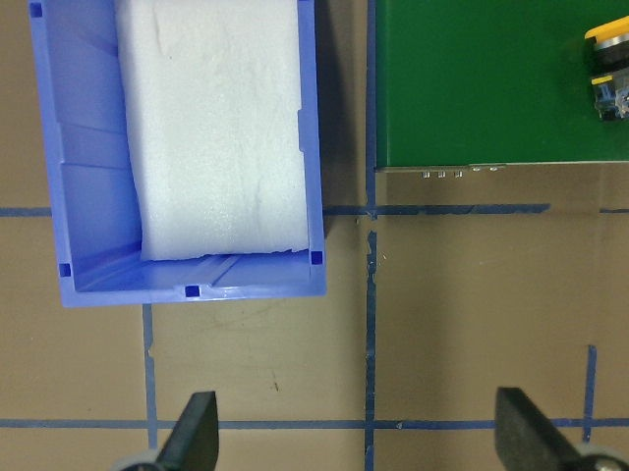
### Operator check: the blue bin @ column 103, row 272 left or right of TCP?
left

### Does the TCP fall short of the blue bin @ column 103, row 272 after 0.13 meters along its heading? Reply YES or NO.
YES

